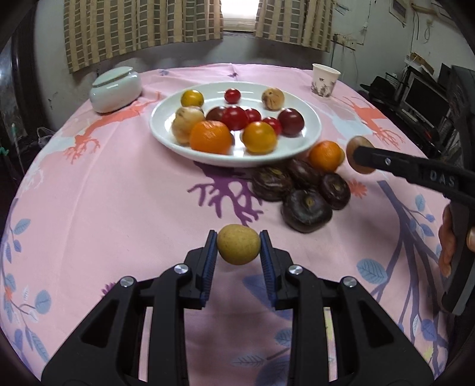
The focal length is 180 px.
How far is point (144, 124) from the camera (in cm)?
27.0
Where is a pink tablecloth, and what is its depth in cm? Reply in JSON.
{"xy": [119, 192], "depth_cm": 17.9}
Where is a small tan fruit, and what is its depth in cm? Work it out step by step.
Position in the image: (238, 244)
Edges: (238, 224), (238, 265)
Size in pixels = 265 - 224 = 41 px
Physical size ≈ 2.6 cm
Distance = focal length × physical size / size in pixels = 180 × 2.6 / 41 = 11.4 cm
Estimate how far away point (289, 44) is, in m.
0.816
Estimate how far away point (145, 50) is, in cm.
70.3
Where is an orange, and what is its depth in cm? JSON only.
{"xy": [325, 156], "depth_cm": 19.0}
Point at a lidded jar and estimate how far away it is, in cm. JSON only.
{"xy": [116, 89], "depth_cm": 28.9}
